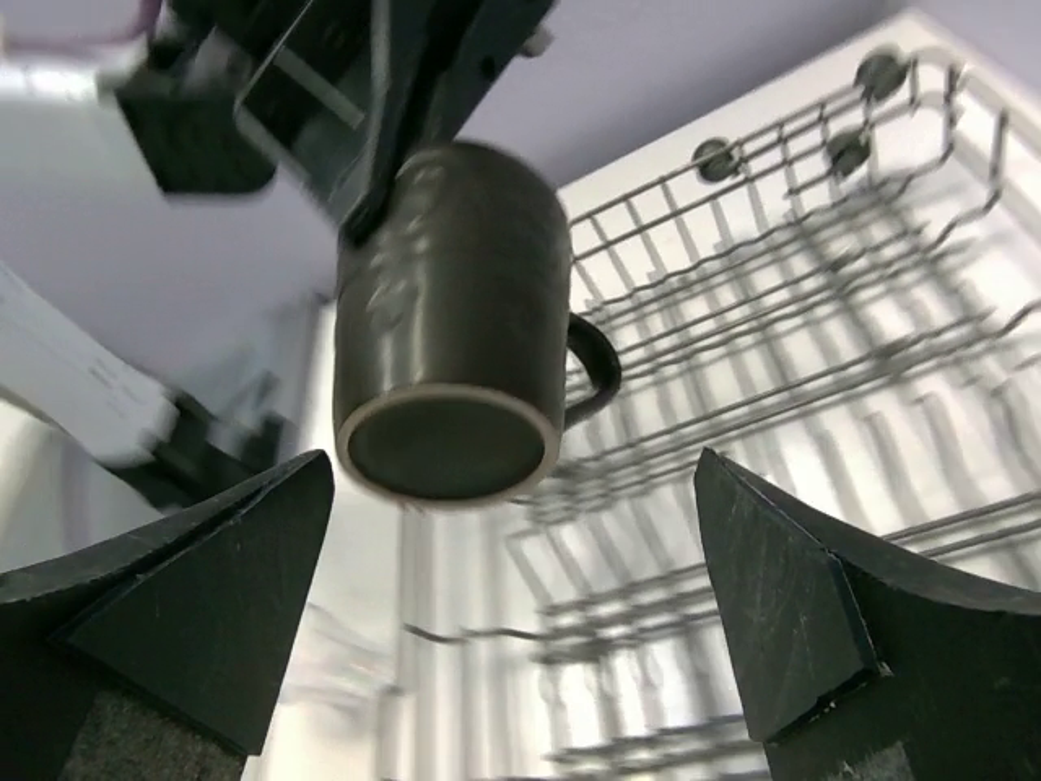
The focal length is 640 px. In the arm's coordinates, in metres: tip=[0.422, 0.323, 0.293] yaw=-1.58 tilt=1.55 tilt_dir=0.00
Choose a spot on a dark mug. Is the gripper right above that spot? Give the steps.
Dark mug: at (457, 329)
Going straight down, the gripper lands at: (510, 466)
Gap right in the picture ≈ 0.005 m (measured in the arm's xy plane; from this camera angle, the point appears left of the landing spot)
Gap up in the picture ≈ 0.013 m
Picture right, in the arm's axes = (cos(yaw), sin(yaw)) = (cos(-1.58), sin(-1.58)) = (-0.009, -1.000)
Picture up, in the arm's axes = (-sin(yaw), cos(yaw)) = (1.000, -0.009)
Move = gap right × picture right + gap up × picture up = 0.005 × (-0.009, -1.000) + 0.013 × (1.000, -0.009) = (0.013, -0.005) m
New position = tip + move = (0.422, 0.323) + (0.013, -0.005) = (0.435, 0.318) m
Length of the move = √(0.013² + (-0.005)²) = 0.014 m
Lined up (within 0.02 m)? 0.014 < 0.02, so yes
